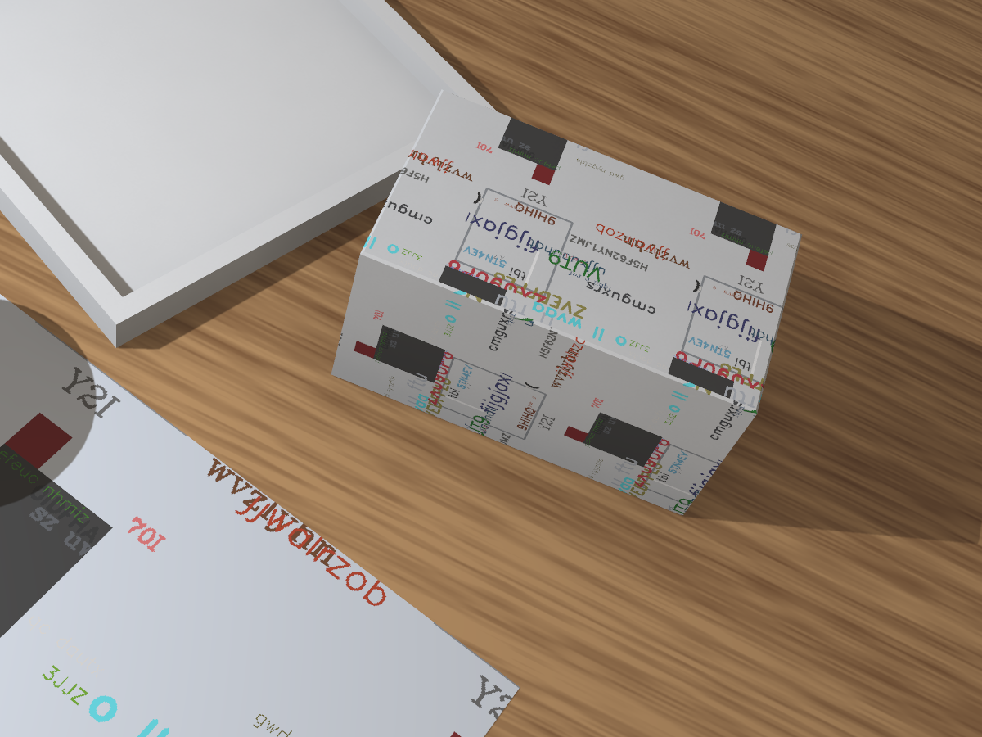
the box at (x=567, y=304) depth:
17.0 in.
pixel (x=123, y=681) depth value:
16.2 in.
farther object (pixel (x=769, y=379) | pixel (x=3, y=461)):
Pixel (x=769, y=379).
